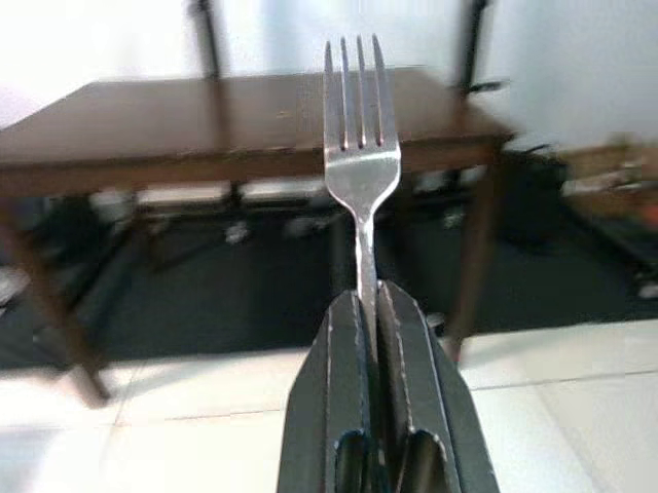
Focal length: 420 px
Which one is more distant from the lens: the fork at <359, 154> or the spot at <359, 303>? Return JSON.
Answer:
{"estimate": "fork at <359, 154>"}
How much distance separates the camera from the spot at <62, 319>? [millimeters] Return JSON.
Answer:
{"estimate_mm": 849}
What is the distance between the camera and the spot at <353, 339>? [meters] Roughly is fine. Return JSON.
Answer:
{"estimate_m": 0.08}
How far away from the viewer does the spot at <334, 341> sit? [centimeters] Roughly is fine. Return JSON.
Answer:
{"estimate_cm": 8}
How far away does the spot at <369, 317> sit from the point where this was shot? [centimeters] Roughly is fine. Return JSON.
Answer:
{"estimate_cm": 10}
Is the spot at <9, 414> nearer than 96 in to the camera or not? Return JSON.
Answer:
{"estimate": true}
